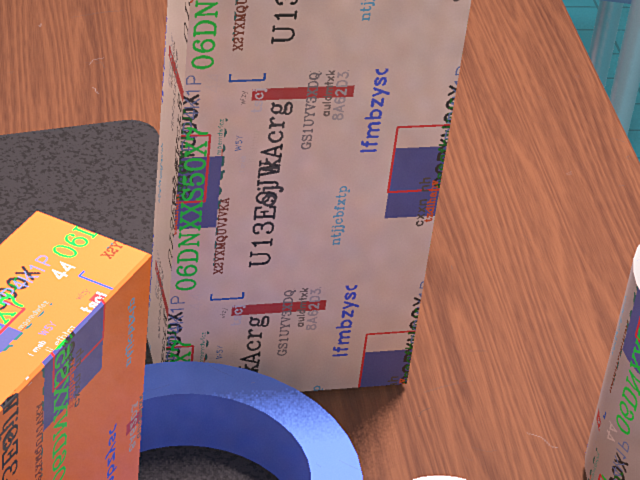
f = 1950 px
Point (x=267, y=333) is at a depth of 68.6 cm.
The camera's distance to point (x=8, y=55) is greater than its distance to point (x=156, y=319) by 17.5 cm.
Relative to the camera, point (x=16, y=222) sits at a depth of 77.1 cm.
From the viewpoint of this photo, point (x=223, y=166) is 63.7 cm away.
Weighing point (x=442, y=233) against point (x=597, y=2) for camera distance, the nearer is point (x=442, y=233).
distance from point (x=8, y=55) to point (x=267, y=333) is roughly 25.1 cm
